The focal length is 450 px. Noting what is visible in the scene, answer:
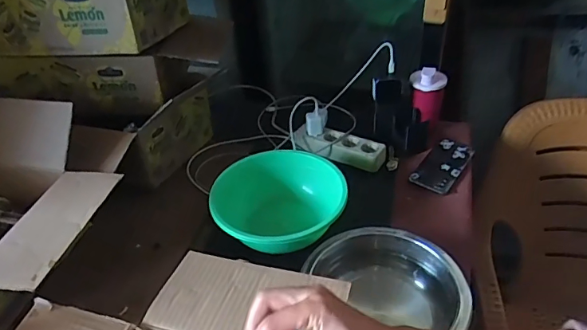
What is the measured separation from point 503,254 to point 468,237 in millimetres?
404

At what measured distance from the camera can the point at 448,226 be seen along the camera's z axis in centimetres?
83.3

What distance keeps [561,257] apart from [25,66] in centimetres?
129.3

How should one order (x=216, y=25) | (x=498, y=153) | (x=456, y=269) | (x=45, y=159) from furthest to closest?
(x=498, y=153)
(x=216, y=25)
(x=45, y=159)
(x=456, y=269)

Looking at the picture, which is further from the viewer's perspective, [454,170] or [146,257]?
[454,170]

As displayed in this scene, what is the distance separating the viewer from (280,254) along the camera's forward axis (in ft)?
2.470

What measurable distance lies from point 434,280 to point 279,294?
37.8 cm

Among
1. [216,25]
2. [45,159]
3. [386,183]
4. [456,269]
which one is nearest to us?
[456,269]

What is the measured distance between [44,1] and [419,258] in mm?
754

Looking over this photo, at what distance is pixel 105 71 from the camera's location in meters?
0.860

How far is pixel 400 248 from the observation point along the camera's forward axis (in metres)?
0.702

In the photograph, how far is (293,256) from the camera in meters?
0.753

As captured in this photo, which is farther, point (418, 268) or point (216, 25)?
point (216, 25)

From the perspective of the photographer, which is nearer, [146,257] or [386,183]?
[146,257]

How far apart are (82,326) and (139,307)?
189 millimetres

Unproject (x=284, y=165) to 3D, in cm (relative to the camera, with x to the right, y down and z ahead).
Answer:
(-1.7, 0.1, 82.7)

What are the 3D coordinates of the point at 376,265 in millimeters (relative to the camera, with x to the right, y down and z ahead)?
(132, 158, 714)

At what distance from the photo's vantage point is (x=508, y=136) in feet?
3.635

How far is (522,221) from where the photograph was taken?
1.145 metres

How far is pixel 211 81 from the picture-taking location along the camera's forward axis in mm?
1132

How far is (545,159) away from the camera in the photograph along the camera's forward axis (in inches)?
44.54

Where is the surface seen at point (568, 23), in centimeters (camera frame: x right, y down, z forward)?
(88.7, -45.7, 145.7)

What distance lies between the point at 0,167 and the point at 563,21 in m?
1.604
